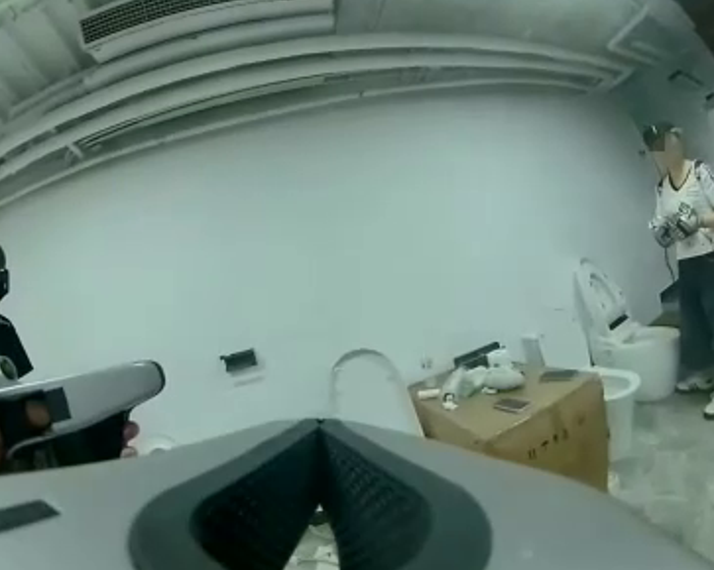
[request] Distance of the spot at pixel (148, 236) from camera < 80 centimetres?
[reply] Nope
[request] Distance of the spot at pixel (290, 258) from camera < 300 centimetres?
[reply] Yep
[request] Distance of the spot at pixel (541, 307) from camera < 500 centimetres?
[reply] Yep
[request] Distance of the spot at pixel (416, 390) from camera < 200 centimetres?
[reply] Yep
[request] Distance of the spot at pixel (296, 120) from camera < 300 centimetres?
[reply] Yep
